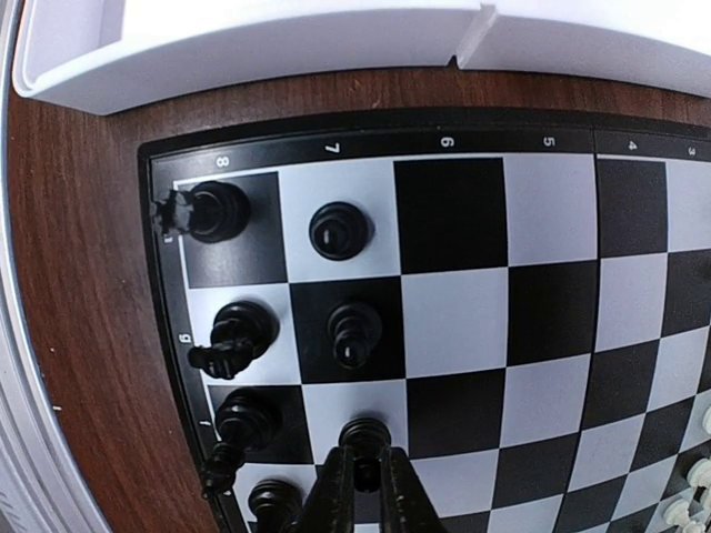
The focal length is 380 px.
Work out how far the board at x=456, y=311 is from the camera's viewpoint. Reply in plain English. 0.105 m, roughly.
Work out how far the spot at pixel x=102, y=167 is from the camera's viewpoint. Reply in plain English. 0.116 m, roughly.
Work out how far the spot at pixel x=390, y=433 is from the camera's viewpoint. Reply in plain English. 0.111 m, roughly.
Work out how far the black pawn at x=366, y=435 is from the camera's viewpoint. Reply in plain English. 0.101 m, roughly.
